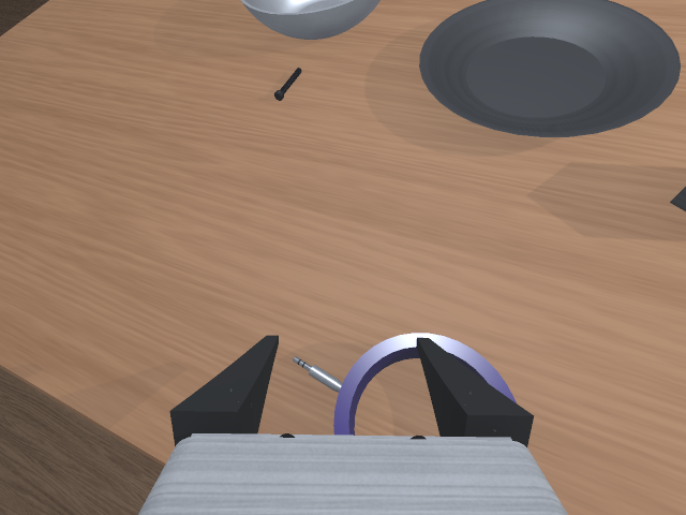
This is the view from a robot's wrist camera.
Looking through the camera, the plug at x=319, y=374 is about 8.6 in away.
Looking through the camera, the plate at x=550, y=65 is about 12.9 in away.
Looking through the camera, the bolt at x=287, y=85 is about 14.4 in away.
